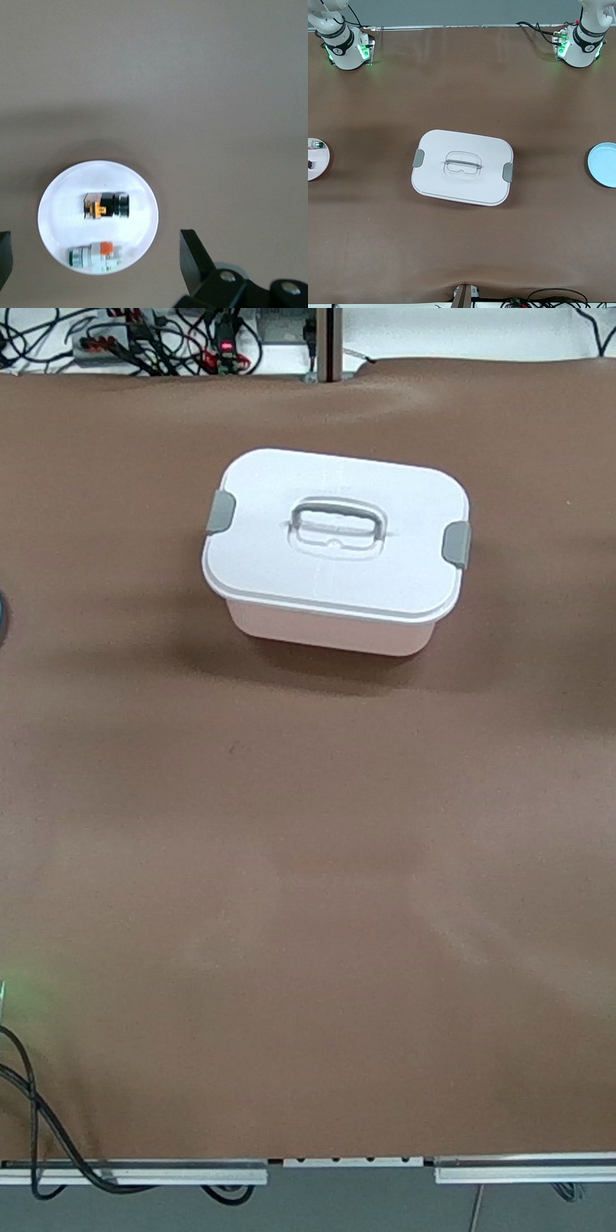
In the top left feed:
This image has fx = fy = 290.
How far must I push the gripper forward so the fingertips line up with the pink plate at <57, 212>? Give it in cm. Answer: 27.3 cm
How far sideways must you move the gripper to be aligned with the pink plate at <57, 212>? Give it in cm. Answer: left 7.5 cm
